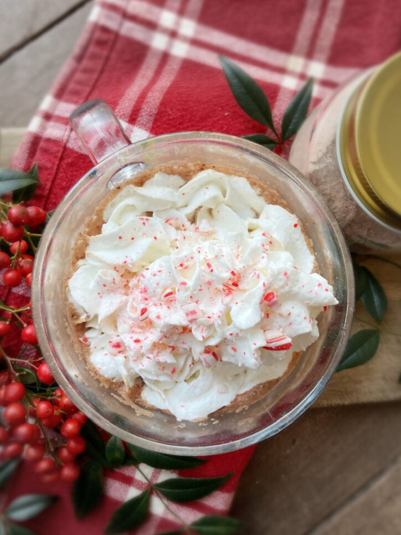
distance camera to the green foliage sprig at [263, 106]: 0.27 m
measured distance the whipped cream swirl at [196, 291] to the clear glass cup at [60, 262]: 0.06 m
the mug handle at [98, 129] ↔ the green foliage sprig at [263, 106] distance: 0.07 m
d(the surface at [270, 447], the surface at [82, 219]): 0.12 m
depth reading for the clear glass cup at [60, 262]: 0.25 m
